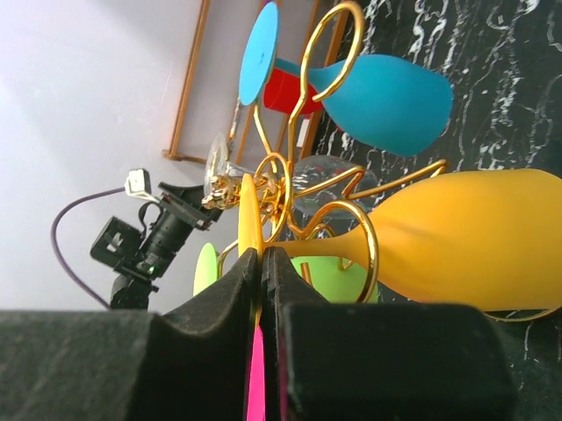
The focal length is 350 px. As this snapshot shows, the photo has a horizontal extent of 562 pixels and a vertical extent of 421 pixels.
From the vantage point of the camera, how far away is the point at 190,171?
0.869 meters

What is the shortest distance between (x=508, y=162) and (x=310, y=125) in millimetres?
451

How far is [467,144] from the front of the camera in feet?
1.433

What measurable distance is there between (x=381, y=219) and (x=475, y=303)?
62mm

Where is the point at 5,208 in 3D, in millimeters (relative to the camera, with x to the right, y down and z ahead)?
(-590, -12, 730)

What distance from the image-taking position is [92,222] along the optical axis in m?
0.804

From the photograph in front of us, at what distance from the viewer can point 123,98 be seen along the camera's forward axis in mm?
774

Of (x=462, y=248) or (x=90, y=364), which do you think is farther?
(x=462, y=248)

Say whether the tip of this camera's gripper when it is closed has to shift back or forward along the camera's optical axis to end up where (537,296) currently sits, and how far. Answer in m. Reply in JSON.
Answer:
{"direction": "forward", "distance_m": 0.022}

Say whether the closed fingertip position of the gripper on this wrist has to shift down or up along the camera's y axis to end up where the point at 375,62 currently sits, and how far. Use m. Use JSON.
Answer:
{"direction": "up", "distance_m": 0.140}

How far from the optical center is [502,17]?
0.417 m

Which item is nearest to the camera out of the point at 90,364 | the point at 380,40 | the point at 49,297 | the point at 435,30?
the point at 90,364

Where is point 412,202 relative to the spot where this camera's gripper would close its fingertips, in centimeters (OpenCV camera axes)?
(7.6, -2.3, 2.9)

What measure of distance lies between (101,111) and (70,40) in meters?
0.148

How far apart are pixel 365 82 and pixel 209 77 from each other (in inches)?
25.48

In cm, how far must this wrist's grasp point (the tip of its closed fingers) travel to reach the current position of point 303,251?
2.4

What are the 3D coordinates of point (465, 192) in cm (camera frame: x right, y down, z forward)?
(9.2, -1.1, 17.2)

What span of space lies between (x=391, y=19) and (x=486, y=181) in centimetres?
55.0

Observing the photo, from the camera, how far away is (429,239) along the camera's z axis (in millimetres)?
166

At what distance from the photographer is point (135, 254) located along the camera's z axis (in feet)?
1.775

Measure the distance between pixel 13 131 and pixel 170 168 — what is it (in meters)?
0.321

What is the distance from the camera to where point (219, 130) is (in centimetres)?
87.3

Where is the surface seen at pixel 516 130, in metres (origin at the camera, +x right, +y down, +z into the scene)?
(0.264, -0.094, 0.384)

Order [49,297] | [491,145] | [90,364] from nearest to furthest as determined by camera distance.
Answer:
[90,364]
[491,145]
[49,297]

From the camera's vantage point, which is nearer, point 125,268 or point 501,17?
point 501,17

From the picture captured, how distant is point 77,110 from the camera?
743 millimetres

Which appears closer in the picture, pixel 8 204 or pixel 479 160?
pixel 479 160
